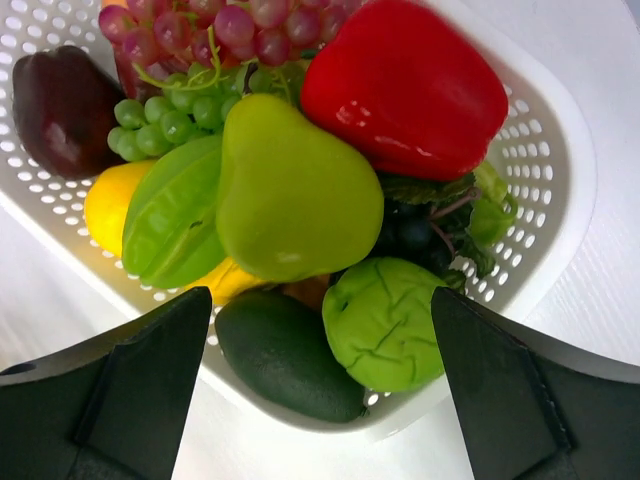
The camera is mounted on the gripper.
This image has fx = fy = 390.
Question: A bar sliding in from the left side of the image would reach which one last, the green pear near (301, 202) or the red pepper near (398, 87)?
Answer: the red pepper

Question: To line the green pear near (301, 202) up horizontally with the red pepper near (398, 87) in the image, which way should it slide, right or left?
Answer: right

